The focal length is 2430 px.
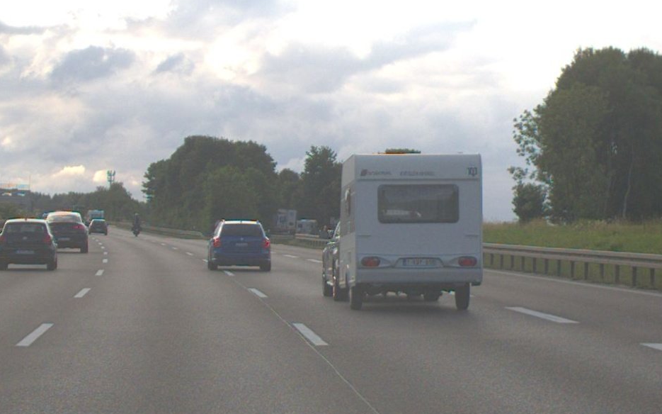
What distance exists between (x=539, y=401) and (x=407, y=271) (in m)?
17.4

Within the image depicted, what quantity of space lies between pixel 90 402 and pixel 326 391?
2240 millimetres

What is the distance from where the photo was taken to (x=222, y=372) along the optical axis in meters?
23.3

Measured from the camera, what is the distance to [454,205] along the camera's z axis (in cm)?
3726

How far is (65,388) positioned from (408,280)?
1667 cm

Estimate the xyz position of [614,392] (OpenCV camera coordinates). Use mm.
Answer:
(2393, 1554, 20534)

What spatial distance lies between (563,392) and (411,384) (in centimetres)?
152

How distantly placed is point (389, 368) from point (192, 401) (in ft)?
15.0

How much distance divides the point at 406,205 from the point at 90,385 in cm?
1641

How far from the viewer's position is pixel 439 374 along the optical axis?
2299 cm

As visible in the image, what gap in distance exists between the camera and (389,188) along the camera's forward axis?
122 ft

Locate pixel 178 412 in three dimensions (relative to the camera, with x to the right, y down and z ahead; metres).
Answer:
(-1.17, 1.56, 18.48)

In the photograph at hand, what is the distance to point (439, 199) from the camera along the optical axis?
3726cm

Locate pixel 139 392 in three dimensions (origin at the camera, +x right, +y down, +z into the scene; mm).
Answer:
(-1593, 1536, 20194)

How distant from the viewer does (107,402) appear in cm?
1922

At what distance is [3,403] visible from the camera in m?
19.0

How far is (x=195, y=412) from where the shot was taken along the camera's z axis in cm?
1849

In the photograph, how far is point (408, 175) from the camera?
3713 cm
